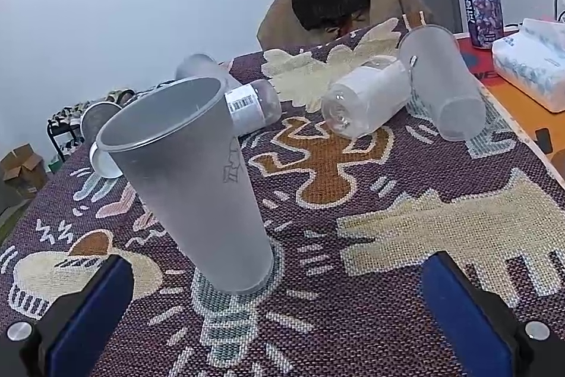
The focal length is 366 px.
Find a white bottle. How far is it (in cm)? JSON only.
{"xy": [365, 100], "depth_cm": 37.2}
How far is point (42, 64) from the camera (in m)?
1.997
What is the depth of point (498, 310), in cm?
7.2
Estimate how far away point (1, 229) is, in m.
2.141
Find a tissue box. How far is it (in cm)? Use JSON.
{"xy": [543, 70], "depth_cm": 32.5}
